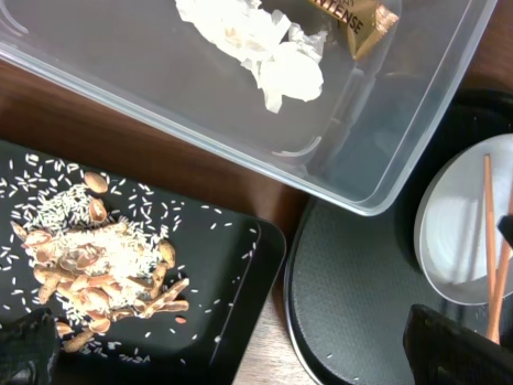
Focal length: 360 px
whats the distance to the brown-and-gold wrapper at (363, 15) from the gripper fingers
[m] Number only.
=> 0.275
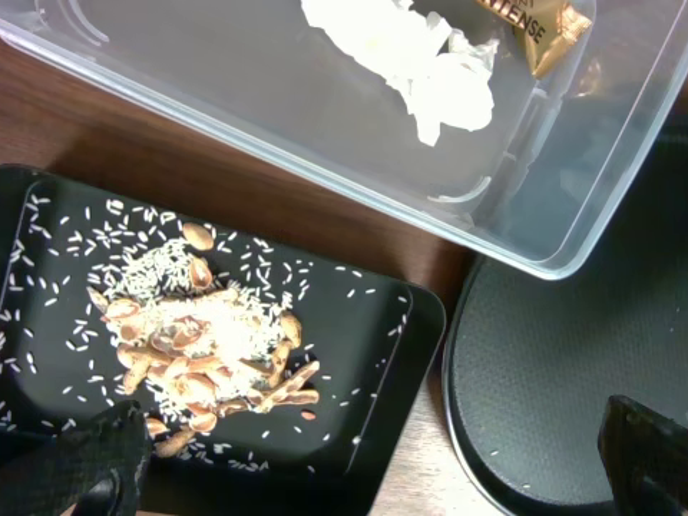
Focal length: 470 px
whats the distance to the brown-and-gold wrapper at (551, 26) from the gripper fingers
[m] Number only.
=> 0.276
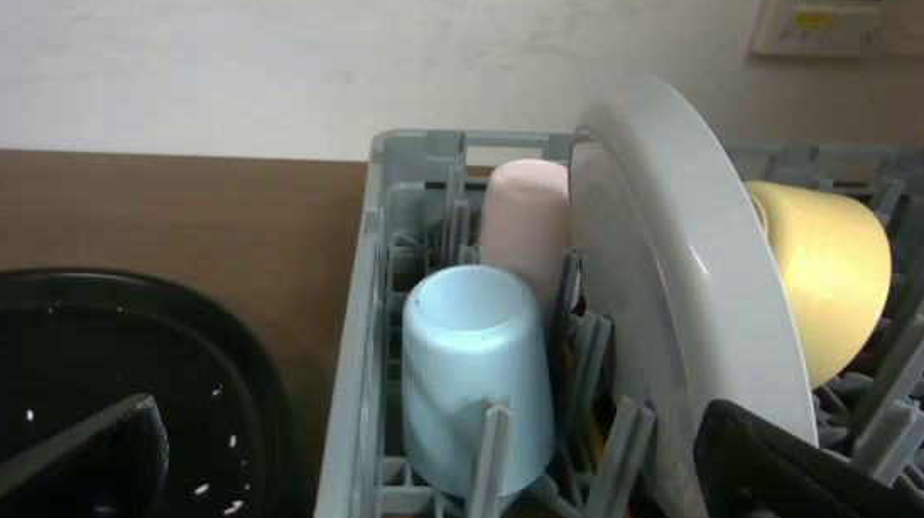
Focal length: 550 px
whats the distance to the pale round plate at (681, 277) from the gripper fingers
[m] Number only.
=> 0.086
